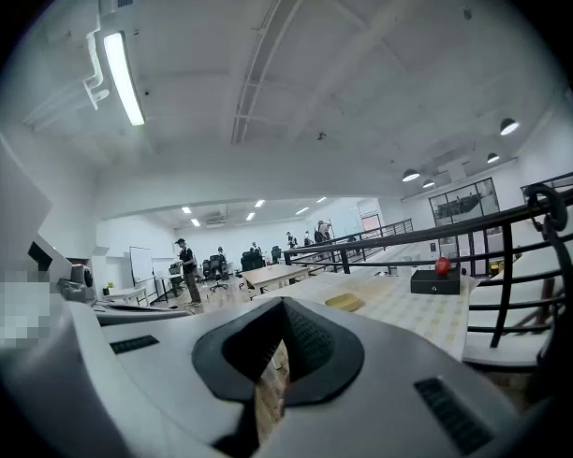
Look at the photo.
1. Where in the image do you see any container, and how far from the camera (in feet)?
(344, 301), 2.3 ft
2. What's the distance from my viewpoint to point (371, 195)?
13.8 ft.
3. does point (296, 96) sit closer to the lens than point (215, 102) does
(Y/N)
N.
